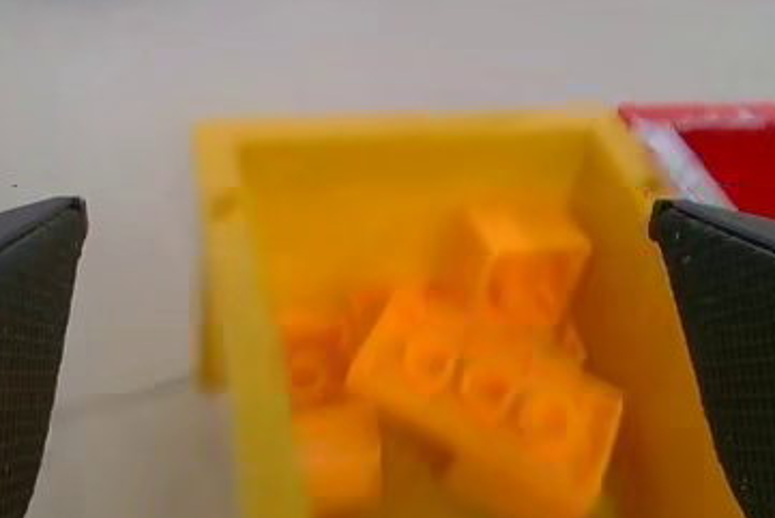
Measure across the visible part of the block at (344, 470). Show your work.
Real size ≈ 2.6 cm
Endpoints: (332, 405), (353, 512)
Size in pixels = √((353 − 332)² + (512 − 405)²) = 109 px
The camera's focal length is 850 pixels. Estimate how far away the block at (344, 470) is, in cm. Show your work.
Distance = focal length × real size / size in pixels = 850 × 2.6 / 109 = 20.3 cm
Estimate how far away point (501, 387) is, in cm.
21.1
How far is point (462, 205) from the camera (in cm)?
23.9
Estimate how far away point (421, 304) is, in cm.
22.6
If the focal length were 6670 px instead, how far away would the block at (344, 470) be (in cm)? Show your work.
Distance = focal length × real size / size in pixels = 6670 × 2.6 / 109 = 159.1 cm
